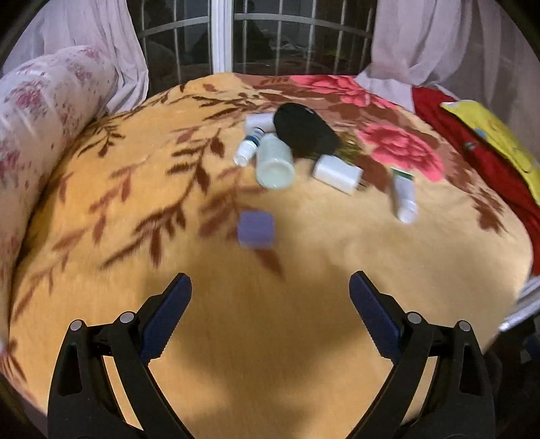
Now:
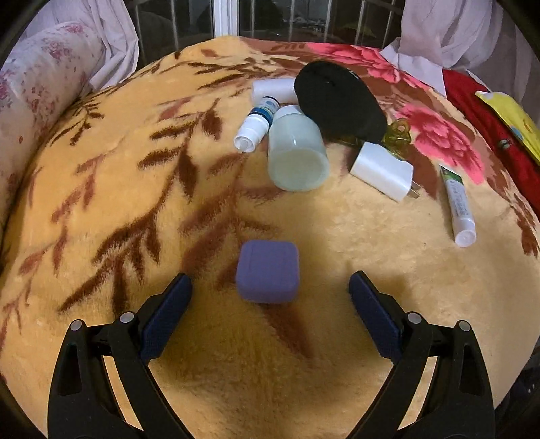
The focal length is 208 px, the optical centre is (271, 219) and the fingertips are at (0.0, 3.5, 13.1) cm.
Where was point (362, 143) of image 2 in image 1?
[322, 156]
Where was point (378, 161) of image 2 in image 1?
[333, 168]
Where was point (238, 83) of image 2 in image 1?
[234, 115]
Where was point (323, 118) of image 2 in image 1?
[292, 142]
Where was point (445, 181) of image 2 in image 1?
[394, 179]
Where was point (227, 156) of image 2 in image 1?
[229, 168]
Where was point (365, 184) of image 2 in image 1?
[324, 184]
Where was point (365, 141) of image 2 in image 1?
[324, 155]
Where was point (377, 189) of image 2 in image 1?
[333, 186]
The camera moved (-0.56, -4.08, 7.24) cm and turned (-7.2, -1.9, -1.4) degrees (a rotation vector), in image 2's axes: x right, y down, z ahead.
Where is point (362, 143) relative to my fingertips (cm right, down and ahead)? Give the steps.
Same point in image 1: (322, 156)
Lens distortion: too large to triangulate
Depth by eye ~ 15.9 cm
Right of the camera ~ 7.9 cm
Down from the camera ~ -6.6 cm
From the fingertips = (right, down, depth) - fingertips = (7.9, -6.6, 15.9) - (0.0, 3.5, 13.1) = (7.9, -10.1, 2.8) cm
Between the fingers? no
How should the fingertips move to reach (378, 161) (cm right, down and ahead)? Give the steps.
Same point in image 1: (333, 168)
Lens distortion: too large to triangulate
Depth by eye ~ 14.8 cm
Right of the camera ~ 8.6 cm
Down from the camera ~ -4.7 cm
From the fingertips = (right, down, depth) - fingertips = (8.6, -4.7, 14.8) - (0.0, 3.5, 13.1) = (8.6, -8.2, 1.7) cm
Between the fingers? no
